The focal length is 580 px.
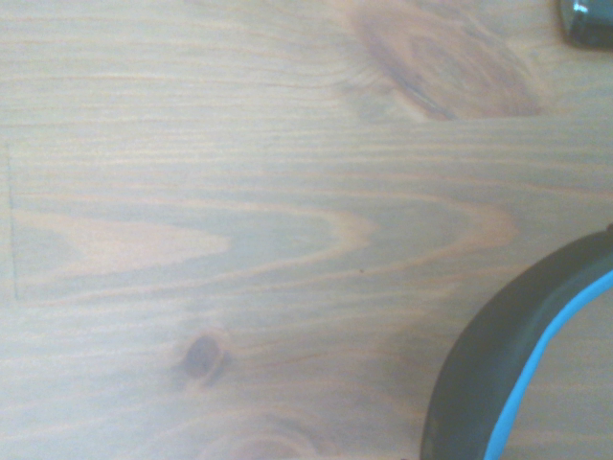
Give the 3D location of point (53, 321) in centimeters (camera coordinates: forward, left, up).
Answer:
(16.5, 7.1, -2.7)

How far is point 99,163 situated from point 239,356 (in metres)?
0.068

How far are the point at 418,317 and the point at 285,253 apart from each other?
4.2 centimetres

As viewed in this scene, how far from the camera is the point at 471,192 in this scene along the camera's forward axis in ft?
0.548

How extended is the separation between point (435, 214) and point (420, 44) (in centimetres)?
4.9

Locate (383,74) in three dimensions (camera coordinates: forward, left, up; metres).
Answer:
(0.167, -0.022, 0.043)

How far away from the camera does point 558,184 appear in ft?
0.550

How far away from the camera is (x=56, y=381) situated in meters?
0.165

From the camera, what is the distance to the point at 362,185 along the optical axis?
0.166 m

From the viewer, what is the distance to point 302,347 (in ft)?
0.546

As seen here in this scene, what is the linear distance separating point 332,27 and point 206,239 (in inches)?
2.78

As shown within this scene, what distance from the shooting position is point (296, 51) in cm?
16.7

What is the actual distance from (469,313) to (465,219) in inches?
1.06

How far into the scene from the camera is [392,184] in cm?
16.7

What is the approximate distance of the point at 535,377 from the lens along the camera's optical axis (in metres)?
0.168

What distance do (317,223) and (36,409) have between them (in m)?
0.095

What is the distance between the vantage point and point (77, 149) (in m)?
0.165

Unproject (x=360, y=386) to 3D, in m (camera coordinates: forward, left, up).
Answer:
(0.167, -0.015, -0.046)
